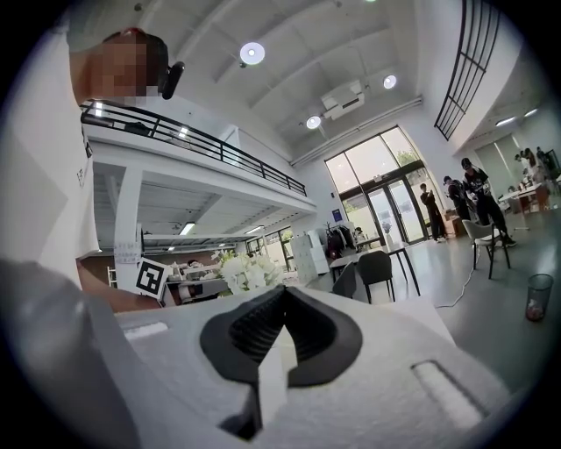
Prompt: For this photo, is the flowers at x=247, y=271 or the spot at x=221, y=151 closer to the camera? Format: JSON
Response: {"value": "flowers at x=247, y=271"}

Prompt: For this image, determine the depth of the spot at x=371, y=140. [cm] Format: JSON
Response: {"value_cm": 415.7}

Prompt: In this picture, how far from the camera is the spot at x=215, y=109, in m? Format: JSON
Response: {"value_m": 2.856}

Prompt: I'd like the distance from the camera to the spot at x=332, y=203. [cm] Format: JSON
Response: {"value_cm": 476.1}

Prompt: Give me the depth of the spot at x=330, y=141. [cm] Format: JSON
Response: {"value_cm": 447.0}

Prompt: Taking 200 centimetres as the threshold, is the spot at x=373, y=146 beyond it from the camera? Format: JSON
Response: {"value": true}

